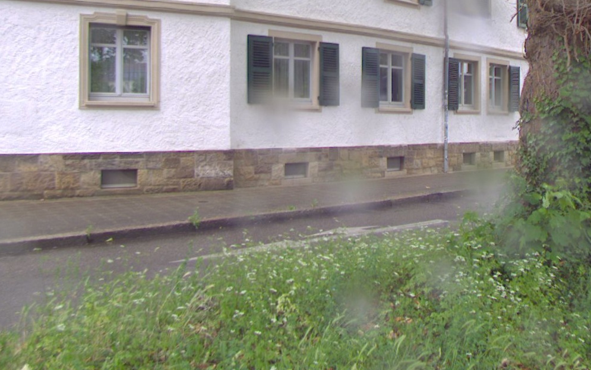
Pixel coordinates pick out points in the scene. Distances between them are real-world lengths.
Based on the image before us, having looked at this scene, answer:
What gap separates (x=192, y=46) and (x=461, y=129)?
30.3ft

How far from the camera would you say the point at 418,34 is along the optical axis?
53.2 feet

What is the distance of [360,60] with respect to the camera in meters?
15.0

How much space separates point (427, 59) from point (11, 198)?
11121mm

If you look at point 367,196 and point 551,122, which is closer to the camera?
point 551,122

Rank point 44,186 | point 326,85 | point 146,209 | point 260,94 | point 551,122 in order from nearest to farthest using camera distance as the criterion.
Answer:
1. point 551,122
2. point 146,209
3. point 44,186
4. point 260,94
5. point 326,85

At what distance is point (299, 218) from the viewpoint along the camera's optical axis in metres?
10.5

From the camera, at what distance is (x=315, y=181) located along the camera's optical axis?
47.0 ft

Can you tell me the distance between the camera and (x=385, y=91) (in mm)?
16555

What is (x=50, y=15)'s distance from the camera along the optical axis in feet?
37.8

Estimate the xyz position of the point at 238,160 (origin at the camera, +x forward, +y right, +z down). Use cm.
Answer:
(1332, -125, -52)

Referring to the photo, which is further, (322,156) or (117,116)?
(322,156)

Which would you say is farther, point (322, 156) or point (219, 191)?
point (322, 156)

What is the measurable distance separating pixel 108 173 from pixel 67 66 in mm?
2201

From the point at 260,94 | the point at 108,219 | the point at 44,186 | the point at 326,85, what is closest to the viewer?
the point at 108,219

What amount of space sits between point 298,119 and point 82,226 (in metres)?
6.36

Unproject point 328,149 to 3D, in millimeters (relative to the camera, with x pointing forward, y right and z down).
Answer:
(14589, 840, -848)

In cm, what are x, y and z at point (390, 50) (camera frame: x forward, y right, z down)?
(1590, 263, -355)

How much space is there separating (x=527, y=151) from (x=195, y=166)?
28.9 feet

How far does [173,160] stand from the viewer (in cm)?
1247

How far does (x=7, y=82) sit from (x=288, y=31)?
5.97 m

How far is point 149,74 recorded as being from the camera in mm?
12422

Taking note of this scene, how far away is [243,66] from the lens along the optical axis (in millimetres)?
13255
